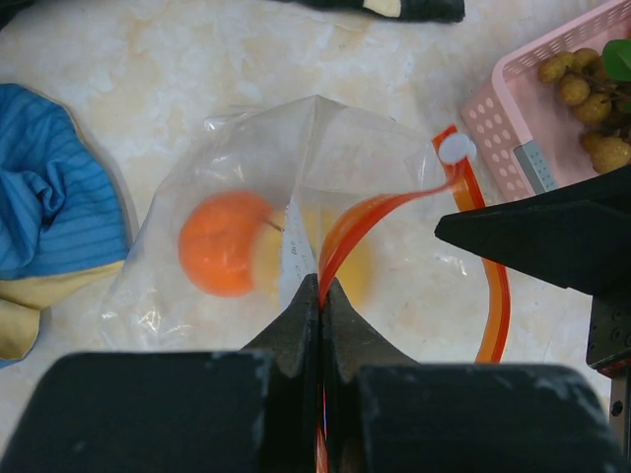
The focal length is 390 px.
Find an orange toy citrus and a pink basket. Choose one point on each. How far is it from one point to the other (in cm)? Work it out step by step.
Orange toy citrus: pixel (218, 234), depth ≈ 29.2 cm
Pink basket: pixel (525, 132), depth ≈ 28.5 cm
Difference in the image plane ≈ 24.2 cm
Depth difference = 29.2 − 28.5 = 0.7 cm
Distance = √(difference in the image plane² + depth difference²) = √(24.2² + 0.7²) = 24.2 cm
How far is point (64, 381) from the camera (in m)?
0.033
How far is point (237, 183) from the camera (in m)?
0.333
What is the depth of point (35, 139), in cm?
31.6
